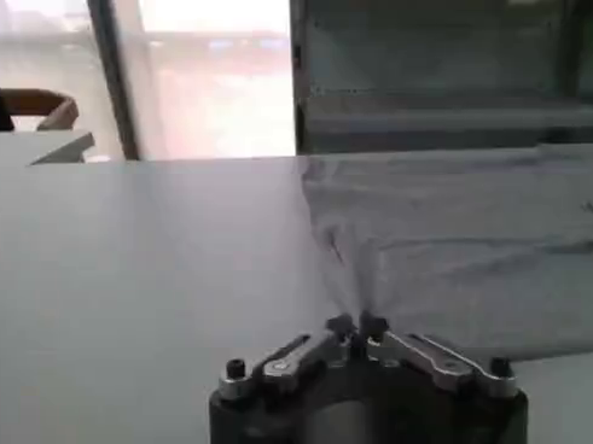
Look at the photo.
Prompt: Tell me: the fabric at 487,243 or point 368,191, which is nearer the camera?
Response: The fabric at 487,243.

